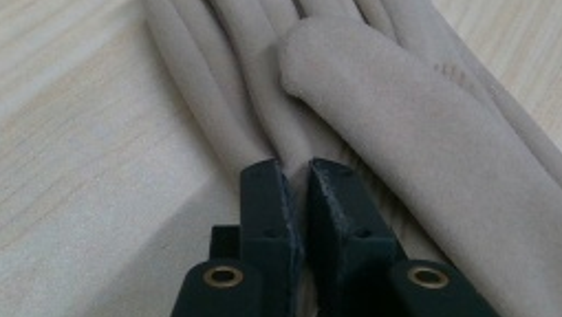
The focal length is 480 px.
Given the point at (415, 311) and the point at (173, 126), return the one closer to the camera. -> The point at (415, 311)
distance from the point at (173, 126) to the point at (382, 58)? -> 5.4 cm
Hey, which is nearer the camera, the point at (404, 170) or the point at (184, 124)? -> The point at (404, 170)
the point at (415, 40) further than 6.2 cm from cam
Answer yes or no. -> Yes
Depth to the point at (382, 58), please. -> 10.5 cm
